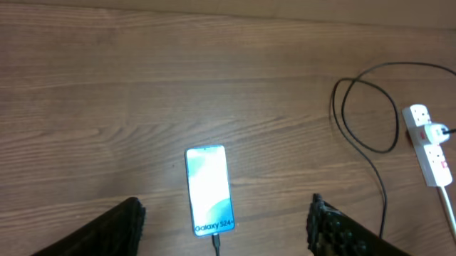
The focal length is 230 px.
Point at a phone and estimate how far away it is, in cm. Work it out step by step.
Pixel: (211, 203)
Edges: (203, 147), (215, 233)
Apparent size = √((215 - 203)² + (233 - 147)²) = 87 px
Physical size ≈ 15.8 cm
Distance from the camera = focal length × physical size / apparent size = 230 × 15.8 / 87 = 41.8 cm
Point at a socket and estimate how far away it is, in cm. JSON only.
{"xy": [417, 116], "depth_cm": 58.4}
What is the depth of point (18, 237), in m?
0.350
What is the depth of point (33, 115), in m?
0.393
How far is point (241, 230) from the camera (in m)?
0.434
